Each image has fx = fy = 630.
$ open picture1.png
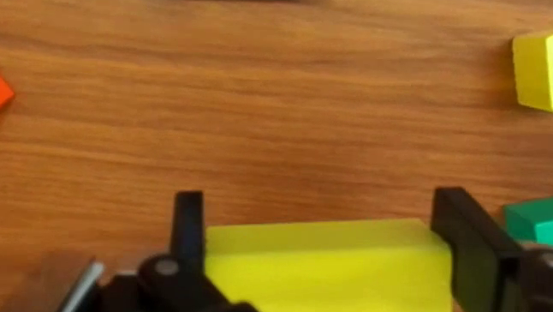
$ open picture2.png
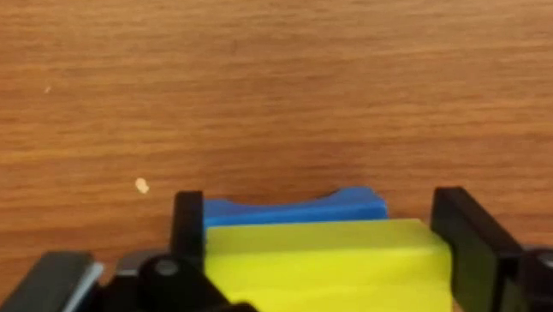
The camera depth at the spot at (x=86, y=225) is 22 centimeters.
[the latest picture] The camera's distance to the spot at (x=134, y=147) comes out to 22 centimeters.
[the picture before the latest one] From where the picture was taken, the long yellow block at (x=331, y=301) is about 15 centimeters away.
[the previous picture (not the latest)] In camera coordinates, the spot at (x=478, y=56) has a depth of 27 centimeters.
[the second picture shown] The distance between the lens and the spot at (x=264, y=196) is 22 centimeters.
